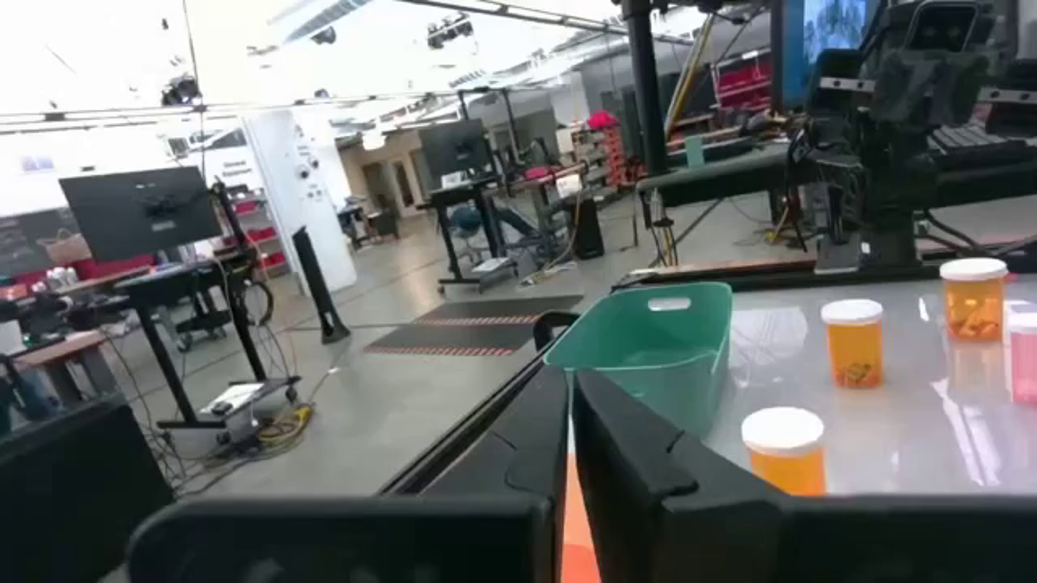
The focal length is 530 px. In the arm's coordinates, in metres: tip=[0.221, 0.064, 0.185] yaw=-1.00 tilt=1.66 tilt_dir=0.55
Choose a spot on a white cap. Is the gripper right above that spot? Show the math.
White cap: at (789, 438)
Going straight down, the gripper lands: below the image
Offset right in the image ≈ 0.117 m
Offset up in the image ≈ 0.182 m
Image right, in the arm's axes = (cos(yaw), sin(yaw)) = (cos(-1.00), sin(-1.00)) = (0.540, -0.841)
Image up, in the arm's axes = (-sin(yaw), cos(yaw)) = (0.841, 0.540)
Move = offset right × image right + offset up × image up = 0.117 × (0.540, -0.841) + 0.182 × (0.841, 0.540) = (0.216, 0.000) m
Target = tip + move = (0.221, 0.064) + (0.216, 0.000) = (0.437, 0.064) m
Distance to move = √(0.216² + 0.000²) = 0.216 m
Lined up (within 0.02 m)? 0.216 ≥ 0.02, so no
